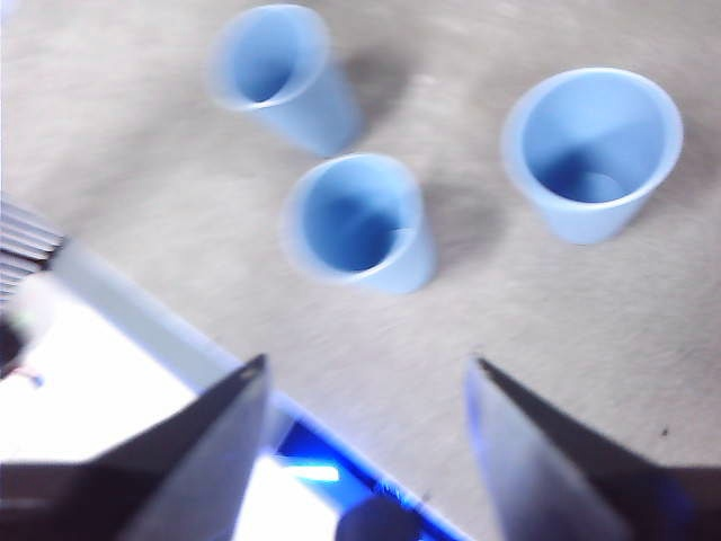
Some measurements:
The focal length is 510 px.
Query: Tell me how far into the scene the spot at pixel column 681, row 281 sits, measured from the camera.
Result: about 339 millimetres
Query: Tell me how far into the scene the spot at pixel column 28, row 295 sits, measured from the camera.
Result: about 546 millimetres
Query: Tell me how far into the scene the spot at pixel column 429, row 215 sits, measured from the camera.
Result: about 412 millimetres
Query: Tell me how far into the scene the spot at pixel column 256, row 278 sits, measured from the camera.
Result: about 453 millimetres
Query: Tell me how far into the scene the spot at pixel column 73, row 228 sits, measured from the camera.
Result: about 544 millimetres
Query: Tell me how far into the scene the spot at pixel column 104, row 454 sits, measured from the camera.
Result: about 81 millimetres
